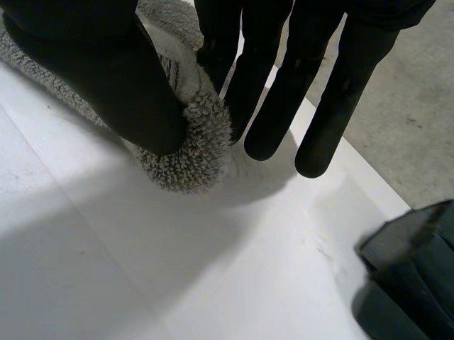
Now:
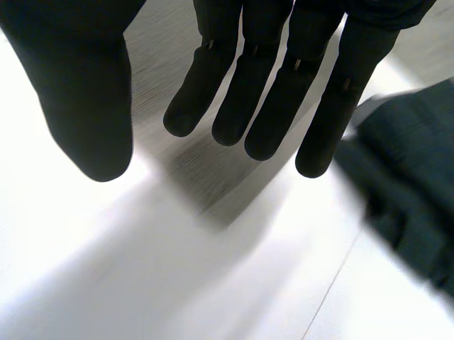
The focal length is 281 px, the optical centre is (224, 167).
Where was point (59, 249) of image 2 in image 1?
out of view
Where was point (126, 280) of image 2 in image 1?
out of view
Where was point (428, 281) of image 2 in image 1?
out of view
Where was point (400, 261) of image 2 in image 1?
out of view
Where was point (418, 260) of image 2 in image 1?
out of view
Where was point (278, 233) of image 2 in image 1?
out of view
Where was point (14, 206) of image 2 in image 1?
out of view
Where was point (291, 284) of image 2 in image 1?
out of view
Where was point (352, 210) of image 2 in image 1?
out of view
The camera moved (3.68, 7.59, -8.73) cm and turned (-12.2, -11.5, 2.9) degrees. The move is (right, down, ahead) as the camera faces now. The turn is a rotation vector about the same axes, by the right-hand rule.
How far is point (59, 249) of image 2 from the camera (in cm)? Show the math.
Same point in image 1: out of view, so can't triangulate
Estimated depth ≈ 16.2 cm
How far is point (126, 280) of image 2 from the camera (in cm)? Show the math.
Same point in image 1: out of view, so can't triangulate
Estimated depth ≈ 16.9 cm
